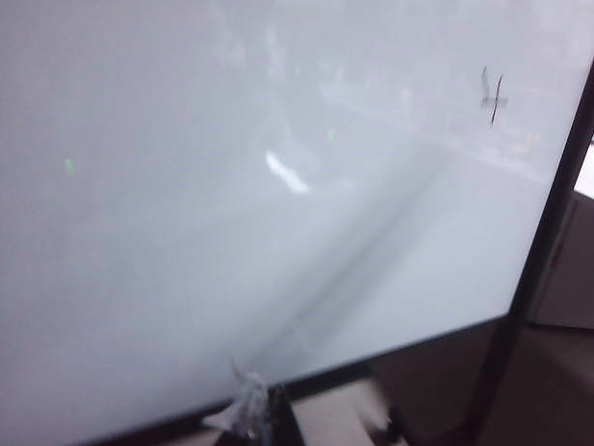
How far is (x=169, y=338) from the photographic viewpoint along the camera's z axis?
52.7cm

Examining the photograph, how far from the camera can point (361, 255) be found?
23.26 inches

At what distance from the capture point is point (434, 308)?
2.348ft

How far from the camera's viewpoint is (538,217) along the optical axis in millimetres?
720

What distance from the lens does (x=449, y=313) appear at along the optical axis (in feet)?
2.427

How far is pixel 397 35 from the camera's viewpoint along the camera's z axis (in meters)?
0.463

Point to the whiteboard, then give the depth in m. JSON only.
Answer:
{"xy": [235, 236], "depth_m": 0.495}

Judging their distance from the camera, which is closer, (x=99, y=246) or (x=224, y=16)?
(x=224, y=16)

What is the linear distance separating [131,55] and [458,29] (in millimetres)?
350

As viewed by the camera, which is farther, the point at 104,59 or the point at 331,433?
the point at 331,433

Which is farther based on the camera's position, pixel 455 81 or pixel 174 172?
pixel 455 81

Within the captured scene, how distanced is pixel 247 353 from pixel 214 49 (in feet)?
1.248

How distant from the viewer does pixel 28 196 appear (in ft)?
1.293

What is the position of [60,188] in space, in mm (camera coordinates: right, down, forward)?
(-213, -31, 402)

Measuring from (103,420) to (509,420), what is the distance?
133.6 centimetres

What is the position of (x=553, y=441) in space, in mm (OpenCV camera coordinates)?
(800, 683, 1339)

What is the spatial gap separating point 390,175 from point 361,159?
0.053 m

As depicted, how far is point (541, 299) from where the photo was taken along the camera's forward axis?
5.783 feet
